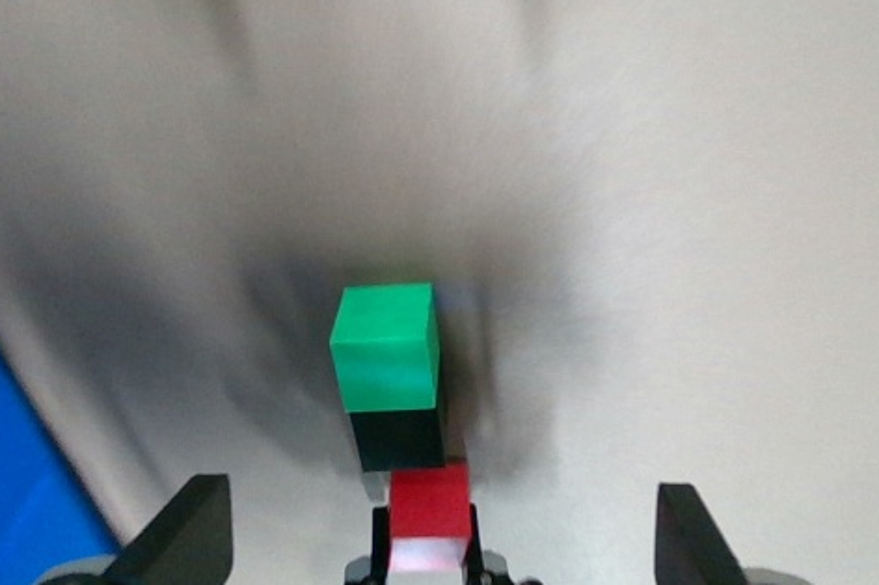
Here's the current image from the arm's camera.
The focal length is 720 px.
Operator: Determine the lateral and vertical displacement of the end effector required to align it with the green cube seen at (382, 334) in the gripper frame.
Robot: left by 2.5 cm and up by 2.9 cm
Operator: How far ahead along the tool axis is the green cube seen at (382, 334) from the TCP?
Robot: about 7.5 cm
